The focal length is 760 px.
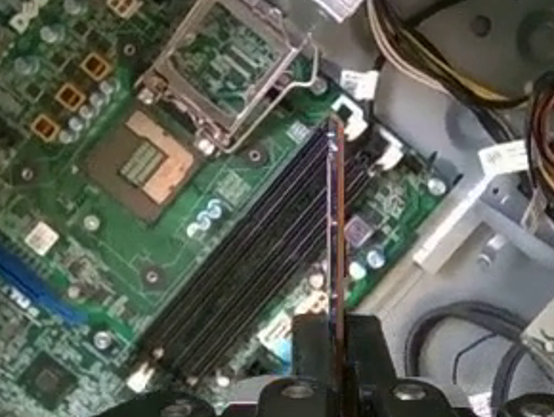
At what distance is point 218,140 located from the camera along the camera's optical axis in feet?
1.133

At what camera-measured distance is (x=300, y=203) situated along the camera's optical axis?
34.8 centimetres

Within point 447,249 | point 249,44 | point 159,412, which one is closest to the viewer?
point 159,412

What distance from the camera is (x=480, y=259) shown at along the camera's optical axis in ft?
1.222

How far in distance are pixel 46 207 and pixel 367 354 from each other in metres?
0.245

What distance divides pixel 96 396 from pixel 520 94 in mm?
249

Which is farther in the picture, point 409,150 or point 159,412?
point 409,150

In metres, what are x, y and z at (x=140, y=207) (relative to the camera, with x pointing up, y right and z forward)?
(0.001, -0.063, 0.353)

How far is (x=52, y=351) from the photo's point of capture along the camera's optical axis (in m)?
0.369

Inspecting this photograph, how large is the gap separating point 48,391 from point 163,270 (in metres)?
0.081

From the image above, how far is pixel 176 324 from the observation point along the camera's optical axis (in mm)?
359

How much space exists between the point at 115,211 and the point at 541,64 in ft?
0.699

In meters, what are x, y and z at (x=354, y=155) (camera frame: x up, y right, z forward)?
(0.024, 0.035, 0.343)

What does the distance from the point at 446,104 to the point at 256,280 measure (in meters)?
0.122

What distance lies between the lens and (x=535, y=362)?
0.377 metres

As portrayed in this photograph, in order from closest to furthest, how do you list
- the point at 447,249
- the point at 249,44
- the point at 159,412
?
the point at 159,412
the point at 249,44
the point at 447,249

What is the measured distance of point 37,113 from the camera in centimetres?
34.7

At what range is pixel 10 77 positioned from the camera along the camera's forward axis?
0.344 metres

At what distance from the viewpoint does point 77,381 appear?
1.217 feet

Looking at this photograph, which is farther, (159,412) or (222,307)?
(222,307)

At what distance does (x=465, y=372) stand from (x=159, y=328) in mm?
153

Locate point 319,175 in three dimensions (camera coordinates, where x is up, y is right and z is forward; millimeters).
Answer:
(16, 20, 346)

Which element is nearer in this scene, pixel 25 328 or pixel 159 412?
pixel 159 412
